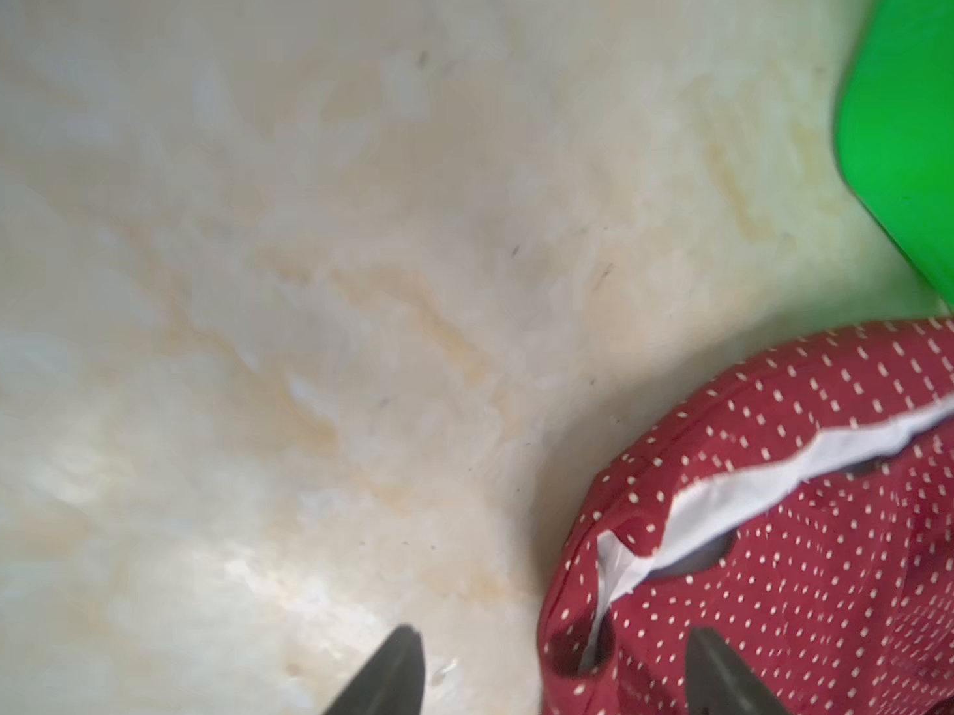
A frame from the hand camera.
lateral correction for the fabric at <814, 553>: Right.
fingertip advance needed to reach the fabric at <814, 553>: 9.9 centimeters.
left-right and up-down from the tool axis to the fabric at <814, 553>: 14.3 centimeters to the right, 8.7 centimeters down.
